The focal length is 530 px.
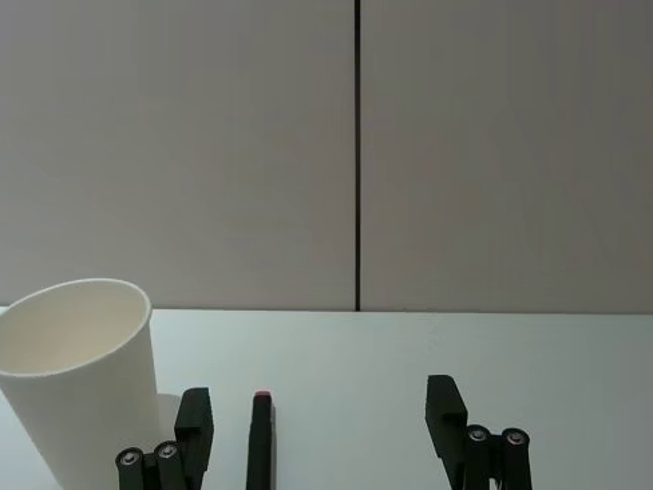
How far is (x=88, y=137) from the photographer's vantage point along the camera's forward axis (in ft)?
1.364

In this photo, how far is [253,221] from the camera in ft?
1.460

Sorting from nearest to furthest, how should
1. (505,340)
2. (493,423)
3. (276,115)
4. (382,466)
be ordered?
(382,466) < (493,423) < (276,115) < (505,340)

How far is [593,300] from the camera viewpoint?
46.4 cm

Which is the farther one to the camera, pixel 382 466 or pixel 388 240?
pixel 388 240

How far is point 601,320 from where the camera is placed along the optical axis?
1.518ft

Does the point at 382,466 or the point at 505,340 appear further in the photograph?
the point at 505,340

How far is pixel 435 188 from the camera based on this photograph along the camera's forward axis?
42.2 centimetres

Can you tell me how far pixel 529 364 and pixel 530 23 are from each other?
0.251 m

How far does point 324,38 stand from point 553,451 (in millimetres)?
319

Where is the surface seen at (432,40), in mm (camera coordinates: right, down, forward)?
(74, -142, 368)

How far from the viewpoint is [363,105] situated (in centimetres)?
39.3

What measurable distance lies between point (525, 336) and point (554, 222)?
0.320 ft

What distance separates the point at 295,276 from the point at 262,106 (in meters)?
0.152

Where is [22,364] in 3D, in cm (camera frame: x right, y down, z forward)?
(-17.7, 7.0, 29.8)

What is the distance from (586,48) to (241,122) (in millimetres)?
250

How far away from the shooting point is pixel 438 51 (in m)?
0.372

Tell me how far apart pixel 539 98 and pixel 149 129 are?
294 mm

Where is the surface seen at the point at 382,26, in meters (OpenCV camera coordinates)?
(0.038, -0.151, 0.366)

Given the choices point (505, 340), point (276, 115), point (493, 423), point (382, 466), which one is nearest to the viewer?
point (382, 466)

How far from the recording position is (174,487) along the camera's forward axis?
5.20 inches

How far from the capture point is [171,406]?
379 millimetres

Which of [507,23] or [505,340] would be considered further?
[505,340]
